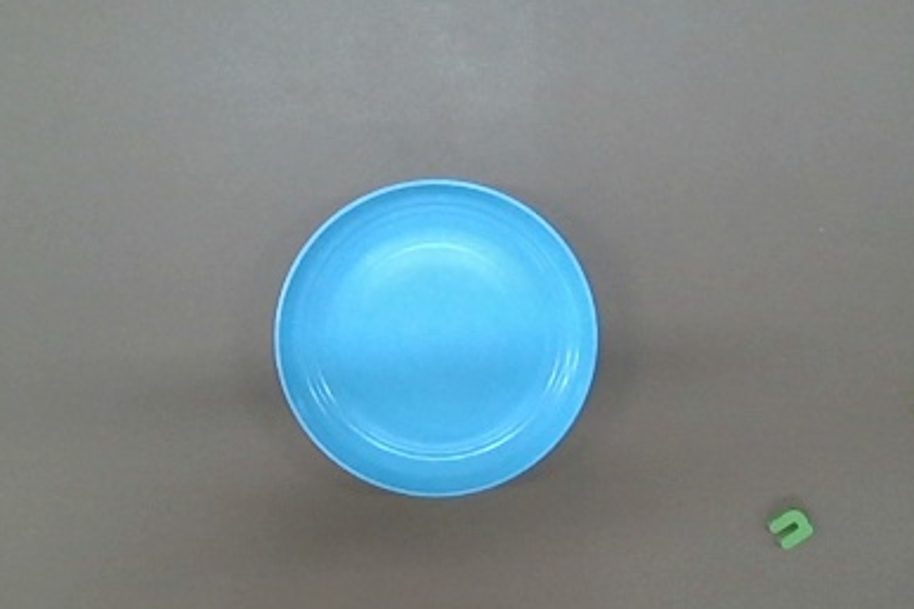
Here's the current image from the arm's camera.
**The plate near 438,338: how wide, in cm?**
About 19.8cm.

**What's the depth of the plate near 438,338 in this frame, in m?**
About 0.579m.

